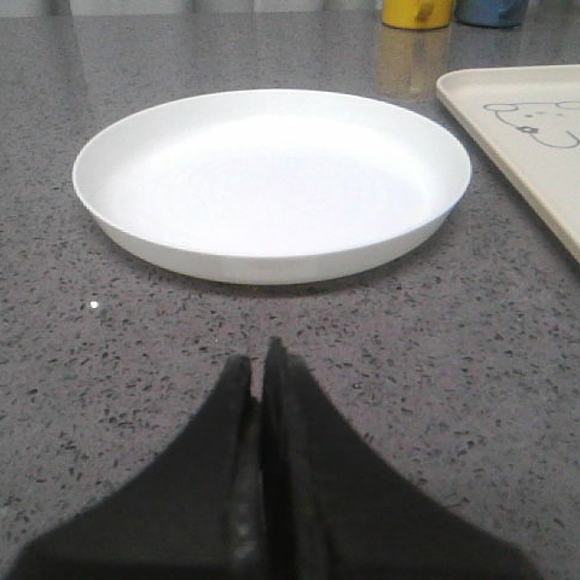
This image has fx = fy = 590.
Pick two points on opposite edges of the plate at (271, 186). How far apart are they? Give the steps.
Real size ≈ 17.0 cm
Edge pixels: (75, 187), (465, 187)
Apparent size = 465 - 75 = 390 px
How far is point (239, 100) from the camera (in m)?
0.367
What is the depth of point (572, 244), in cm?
23.3
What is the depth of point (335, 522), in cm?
6.4
